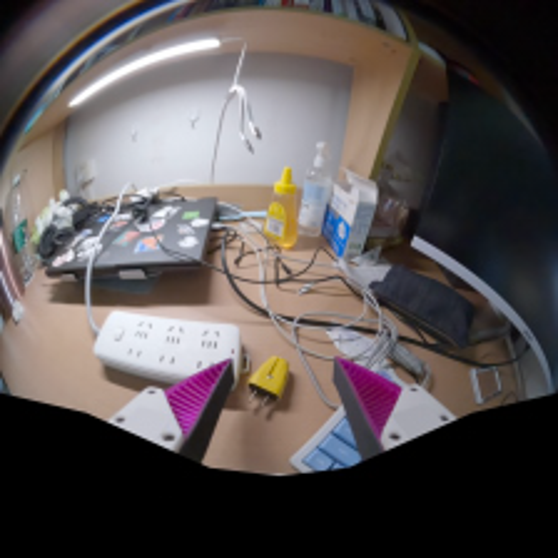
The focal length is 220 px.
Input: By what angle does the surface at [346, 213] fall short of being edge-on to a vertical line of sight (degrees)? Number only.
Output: 1
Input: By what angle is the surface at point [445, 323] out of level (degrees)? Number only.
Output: 52
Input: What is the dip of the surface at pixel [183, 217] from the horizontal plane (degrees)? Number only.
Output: 1
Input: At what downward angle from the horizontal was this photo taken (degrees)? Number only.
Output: 40
